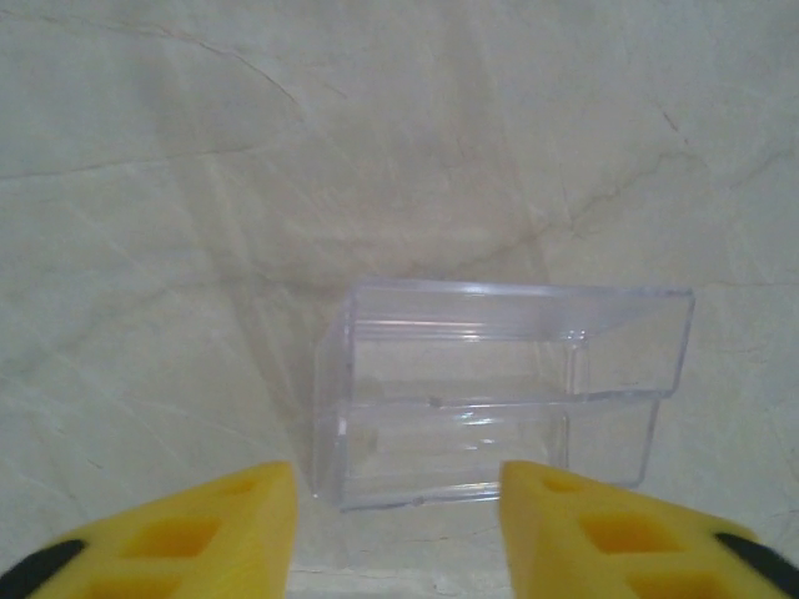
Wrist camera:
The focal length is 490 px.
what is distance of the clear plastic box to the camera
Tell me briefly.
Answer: Looks like 18.9 cm.
